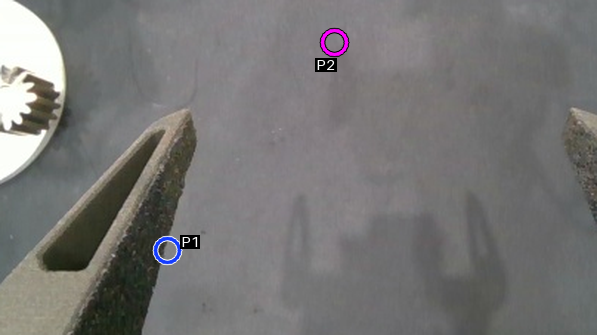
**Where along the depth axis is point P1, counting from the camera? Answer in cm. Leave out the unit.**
31.3

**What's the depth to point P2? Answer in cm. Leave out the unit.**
30.6

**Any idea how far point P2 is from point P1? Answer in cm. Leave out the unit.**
17.0

